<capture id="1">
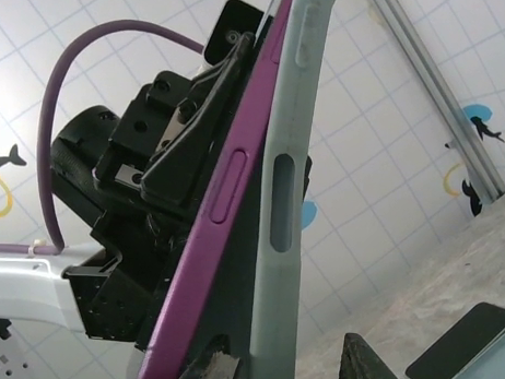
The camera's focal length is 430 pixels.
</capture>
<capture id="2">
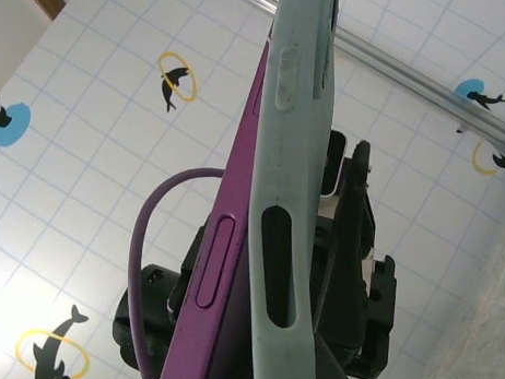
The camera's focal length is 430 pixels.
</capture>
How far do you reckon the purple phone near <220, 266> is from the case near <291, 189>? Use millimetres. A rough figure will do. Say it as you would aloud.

twenty-four millimetres

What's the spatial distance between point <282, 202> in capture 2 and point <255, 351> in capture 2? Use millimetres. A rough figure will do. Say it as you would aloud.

twenty-five millimetres

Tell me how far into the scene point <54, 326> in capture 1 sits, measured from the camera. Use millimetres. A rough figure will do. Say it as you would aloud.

seven hundred fifty-two millimetres

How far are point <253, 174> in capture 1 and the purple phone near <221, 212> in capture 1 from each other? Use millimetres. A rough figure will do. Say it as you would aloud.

fifteen millimetres

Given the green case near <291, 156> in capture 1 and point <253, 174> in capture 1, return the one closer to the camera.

the green case near <291, 156> in capture 1

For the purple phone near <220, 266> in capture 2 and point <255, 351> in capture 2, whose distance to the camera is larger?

the purple phone near <220, 266> in capture 2

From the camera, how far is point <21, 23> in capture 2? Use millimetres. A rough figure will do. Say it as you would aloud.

two thousand one hundred eighty millimetres

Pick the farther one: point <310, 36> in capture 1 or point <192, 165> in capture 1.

point <192, 165> in capture 1

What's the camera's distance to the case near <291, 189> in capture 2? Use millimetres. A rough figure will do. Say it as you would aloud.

seventy-six millimetres

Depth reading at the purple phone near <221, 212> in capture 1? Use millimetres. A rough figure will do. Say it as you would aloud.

one hundred twenty-one millimetres

